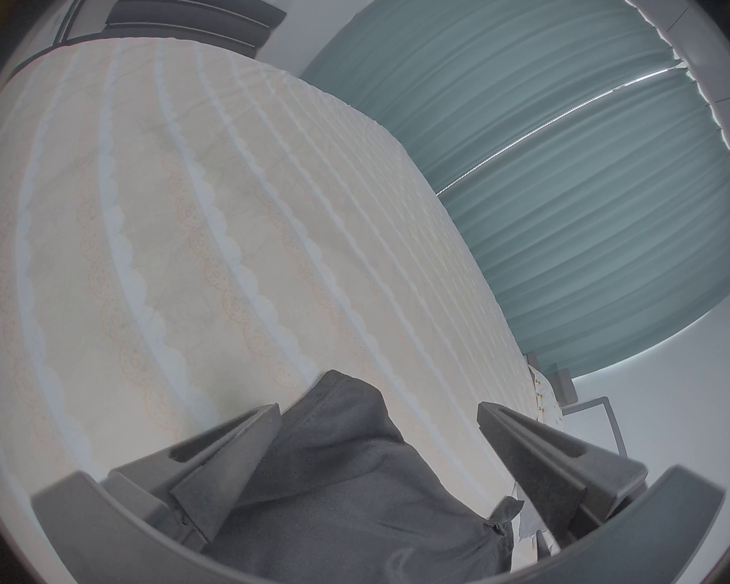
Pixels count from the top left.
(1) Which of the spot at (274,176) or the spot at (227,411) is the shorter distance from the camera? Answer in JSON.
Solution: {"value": "spot at (227,411)"}
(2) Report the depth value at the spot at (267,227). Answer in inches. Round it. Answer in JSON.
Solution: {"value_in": 8}
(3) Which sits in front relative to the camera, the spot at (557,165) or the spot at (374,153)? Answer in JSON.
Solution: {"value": "spot at (374,153)"}
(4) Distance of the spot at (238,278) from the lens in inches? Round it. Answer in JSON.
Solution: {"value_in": 6}
